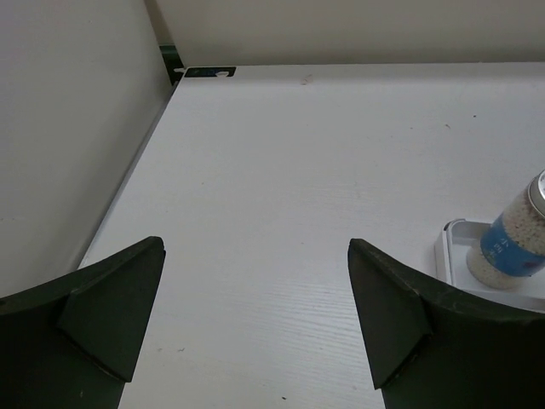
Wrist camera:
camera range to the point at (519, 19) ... 551 mm
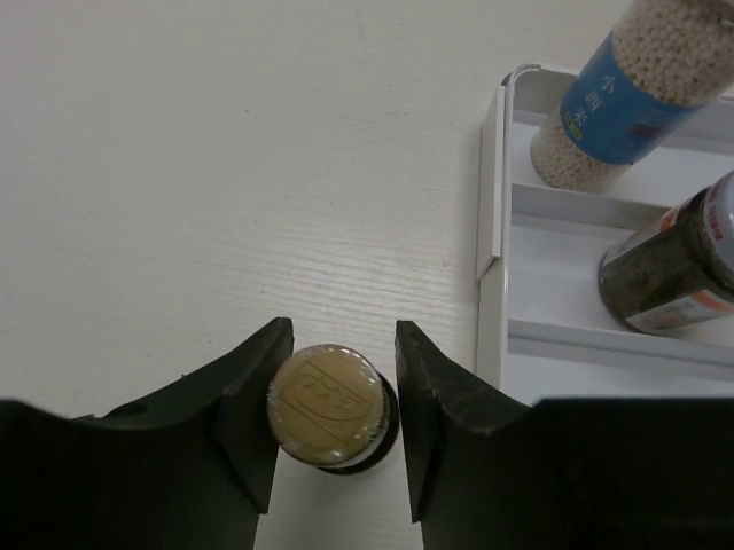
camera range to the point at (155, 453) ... 59 mm
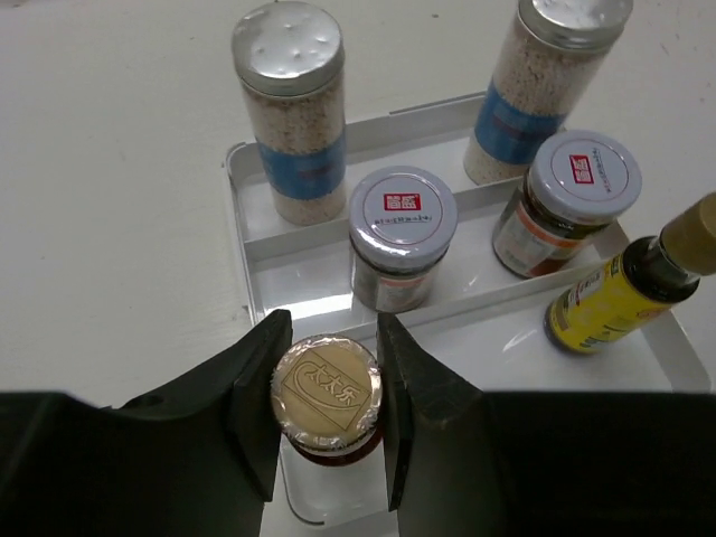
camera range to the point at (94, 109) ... 423 mm
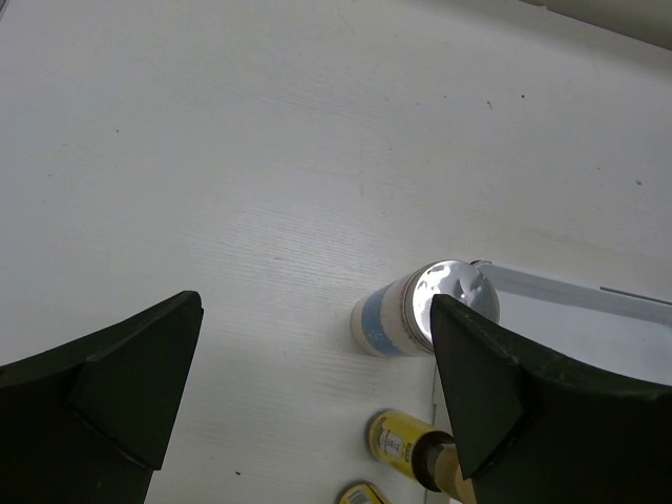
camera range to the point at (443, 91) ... 467 mm
